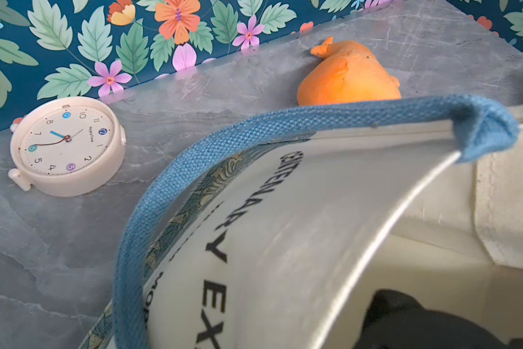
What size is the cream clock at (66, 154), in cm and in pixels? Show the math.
Real size ≈ 12.7 cm
Edge pixels: (63, 197), (72, 97)
Size in pixels = sqrt((72 - 63)^2 + (197 - 97)^2) = 100 px
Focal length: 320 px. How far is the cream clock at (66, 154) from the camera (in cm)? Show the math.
Distance = focal length * real size / size in pixels = 320 * 12.7 / 100 = 40.6 cm
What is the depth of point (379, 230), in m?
0.082
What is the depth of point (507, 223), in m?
0.157
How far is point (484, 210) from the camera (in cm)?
15.9
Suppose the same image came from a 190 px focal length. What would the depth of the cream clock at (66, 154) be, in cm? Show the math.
Distance = focal length * real size / size in pixels = 190 * 12.7 / 100 = 24.1 cm
